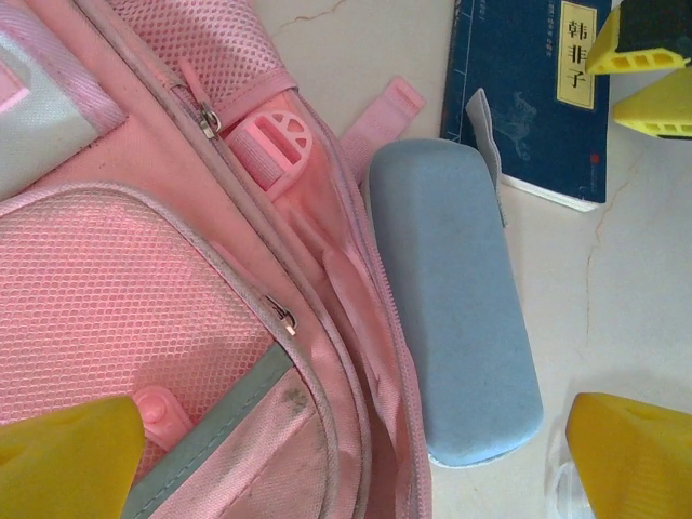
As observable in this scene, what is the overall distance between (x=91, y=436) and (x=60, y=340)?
0.212 ft

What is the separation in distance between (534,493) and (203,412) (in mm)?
221

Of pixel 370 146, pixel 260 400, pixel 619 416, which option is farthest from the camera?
pixel 370 146

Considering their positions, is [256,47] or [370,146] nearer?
[256,47]

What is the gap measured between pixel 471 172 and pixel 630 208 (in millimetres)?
184

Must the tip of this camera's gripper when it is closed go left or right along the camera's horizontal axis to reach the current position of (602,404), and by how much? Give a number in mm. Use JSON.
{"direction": "right", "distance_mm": 48}

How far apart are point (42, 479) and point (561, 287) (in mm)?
302

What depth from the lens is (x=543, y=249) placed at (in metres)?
0.295

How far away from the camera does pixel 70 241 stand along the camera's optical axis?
0.439 feet

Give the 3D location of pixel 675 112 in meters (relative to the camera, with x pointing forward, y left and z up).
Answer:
(0.301, -0.235, 0.104)

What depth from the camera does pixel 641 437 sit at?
7.1cm

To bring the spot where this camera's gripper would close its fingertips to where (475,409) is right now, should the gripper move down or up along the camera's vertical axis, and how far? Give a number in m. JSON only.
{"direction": "down", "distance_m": 0.040}

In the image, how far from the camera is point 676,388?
1.030 feet

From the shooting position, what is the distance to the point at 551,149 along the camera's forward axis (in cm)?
29.9

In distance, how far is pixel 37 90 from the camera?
14.8 cm

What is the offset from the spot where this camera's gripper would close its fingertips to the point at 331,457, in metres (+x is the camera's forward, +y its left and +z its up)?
(0.047, 0.007, -0.031)

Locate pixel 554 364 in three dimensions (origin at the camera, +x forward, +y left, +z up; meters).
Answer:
(0.279, -0.137, -0.070)

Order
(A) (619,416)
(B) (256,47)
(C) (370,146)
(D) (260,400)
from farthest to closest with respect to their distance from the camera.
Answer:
(C) (370,146) → (B) (256,47) → (D) (260,400) → (A) (619,416)

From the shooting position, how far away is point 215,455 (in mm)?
130

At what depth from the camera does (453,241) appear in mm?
224

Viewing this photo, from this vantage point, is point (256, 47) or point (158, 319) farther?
point (256, 47)

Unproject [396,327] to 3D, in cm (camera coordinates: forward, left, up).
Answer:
(16.6, -1.9, -2.7)

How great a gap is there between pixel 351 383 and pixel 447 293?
0.242 ft

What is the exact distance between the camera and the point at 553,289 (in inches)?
11.46

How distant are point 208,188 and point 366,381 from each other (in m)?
0.102

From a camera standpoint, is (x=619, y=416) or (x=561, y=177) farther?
(x=561, y=177)

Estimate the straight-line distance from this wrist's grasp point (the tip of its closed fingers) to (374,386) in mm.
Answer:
83
